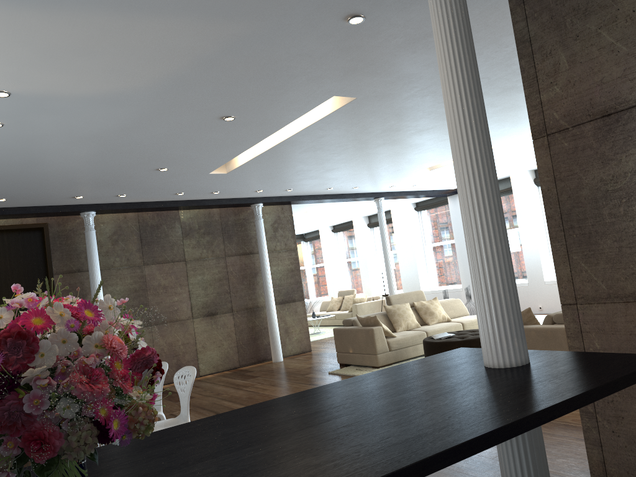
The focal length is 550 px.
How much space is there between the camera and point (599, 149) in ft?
9.92

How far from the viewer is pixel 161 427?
417 cm

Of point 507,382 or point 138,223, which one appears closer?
point 507,382

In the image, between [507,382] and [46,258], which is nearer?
[507,382]

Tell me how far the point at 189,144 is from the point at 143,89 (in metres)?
1.70

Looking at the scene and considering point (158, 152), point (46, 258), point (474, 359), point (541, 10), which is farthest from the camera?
point (46, 258)

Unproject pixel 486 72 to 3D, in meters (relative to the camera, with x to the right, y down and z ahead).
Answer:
(1.51, -1.49, 4.94)

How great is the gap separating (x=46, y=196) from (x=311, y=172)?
373cm

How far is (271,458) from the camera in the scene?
4.72 ft

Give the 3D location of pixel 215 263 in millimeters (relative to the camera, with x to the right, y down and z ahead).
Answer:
(-1837, 438, 9843)

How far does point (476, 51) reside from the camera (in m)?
4.40

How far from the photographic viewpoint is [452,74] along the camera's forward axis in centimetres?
225

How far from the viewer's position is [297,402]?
2050 millimetres

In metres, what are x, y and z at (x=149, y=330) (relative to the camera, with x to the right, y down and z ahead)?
(-2.76, 1.51, 9.06)

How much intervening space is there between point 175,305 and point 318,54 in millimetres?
6347

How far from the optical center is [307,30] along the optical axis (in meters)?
3.60

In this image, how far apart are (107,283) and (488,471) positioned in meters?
6.94

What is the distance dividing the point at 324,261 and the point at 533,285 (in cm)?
767

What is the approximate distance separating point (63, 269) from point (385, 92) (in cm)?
594

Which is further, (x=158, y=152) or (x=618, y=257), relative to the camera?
(x=158, y=152)

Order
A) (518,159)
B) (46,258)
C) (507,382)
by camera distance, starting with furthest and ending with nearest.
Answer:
1. (518,159)
2. (46,258)
3. (507,382)

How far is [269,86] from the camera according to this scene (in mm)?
4529

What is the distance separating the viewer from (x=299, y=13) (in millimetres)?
3370
